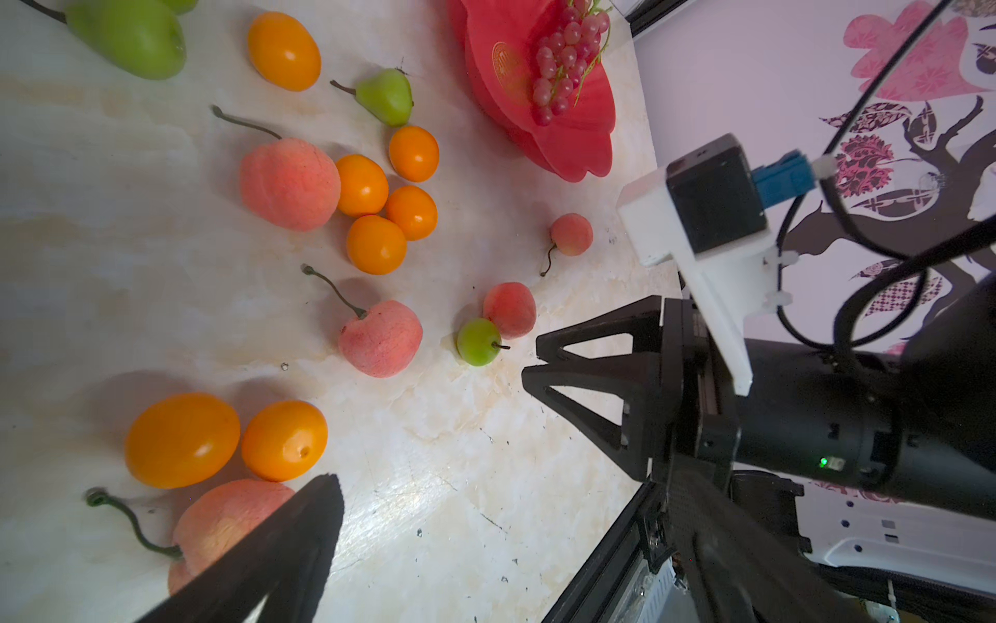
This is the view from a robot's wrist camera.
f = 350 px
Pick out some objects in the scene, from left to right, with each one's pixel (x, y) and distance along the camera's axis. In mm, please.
1. green pear: [144, 39], 136 mm
2. orange fruit: [182, 440], 124 mm
3. pink peach: [227, 513], 125 mm
4. orange fruit: [281, 49], 171 mm
5. orange fruit: [286, 439], 147 mm
6. pink peach: [291, 184], 154 mm
7. orange fruit: [364, 191], 192 mm
8. orange fruit: [376, 245], 191 mm
9. green pear: [387, 96], 216 mm
10. orange fruit: [411, 208], 213 mm
11. orange fruit: [414, 151], 223 mm
12. red plastic bowl: [498, 39], 350 mm
13. pink peach: [511, 307], 260 mm
14. pink grape bunch: [565, 57], 372 mm
15. pink peach: [571, 233], 339 mm

